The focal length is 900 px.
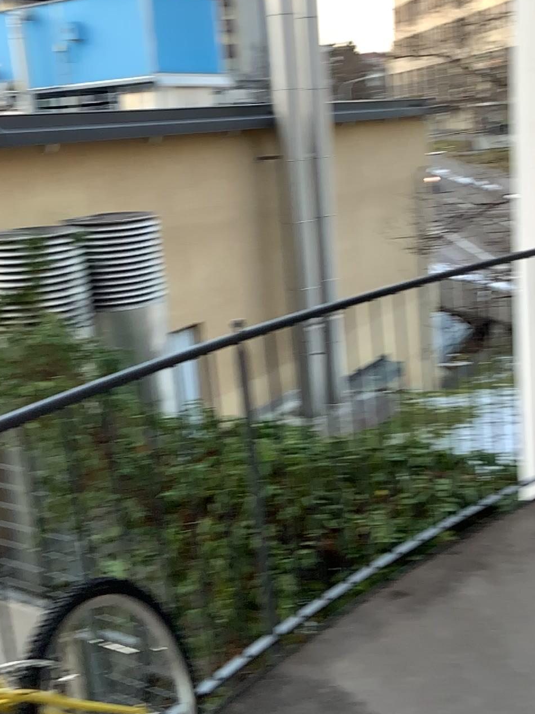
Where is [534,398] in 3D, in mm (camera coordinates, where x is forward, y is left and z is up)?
(4286, -1286, -201)

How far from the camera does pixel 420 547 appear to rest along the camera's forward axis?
3.29m

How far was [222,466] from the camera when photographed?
260 cm

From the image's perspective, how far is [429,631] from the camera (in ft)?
9.25

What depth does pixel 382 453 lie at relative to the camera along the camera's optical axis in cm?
316

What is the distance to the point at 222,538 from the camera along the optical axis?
260cm

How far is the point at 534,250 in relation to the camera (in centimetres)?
405

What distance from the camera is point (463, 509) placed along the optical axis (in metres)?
3.43

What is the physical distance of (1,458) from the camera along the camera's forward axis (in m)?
2.01

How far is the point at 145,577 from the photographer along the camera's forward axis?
232 cm

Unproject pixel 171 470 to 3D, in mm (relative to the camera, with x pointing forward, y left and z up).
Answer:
(2460, 260, -307)

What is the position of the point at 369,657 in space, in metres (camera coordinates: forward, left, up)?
(2.73, -0.31, -0.90)

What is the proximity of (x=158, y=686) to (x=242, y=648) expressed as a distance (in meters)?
0.49
